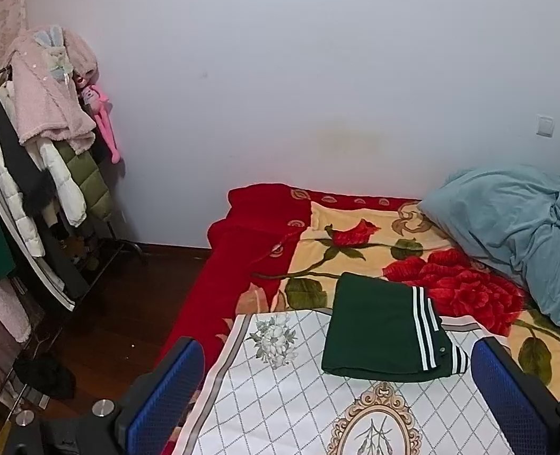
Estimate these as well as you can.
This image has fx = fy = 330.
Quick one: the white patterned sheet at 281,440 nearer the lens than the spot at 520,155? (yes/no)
yes

